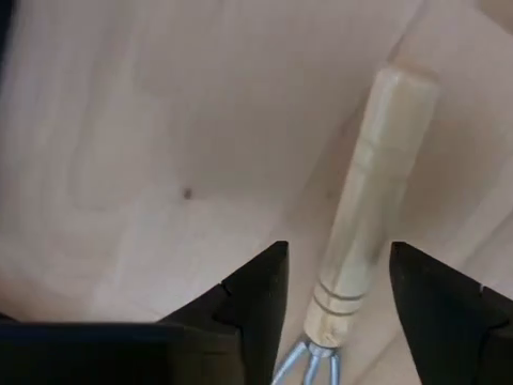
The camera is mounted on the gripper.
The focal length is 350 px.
[INFO] the pale wooden tool handle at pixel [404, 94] relative offset (hand frame): right 0.02 meters, up 0.05 meters and forward 0.00 meters
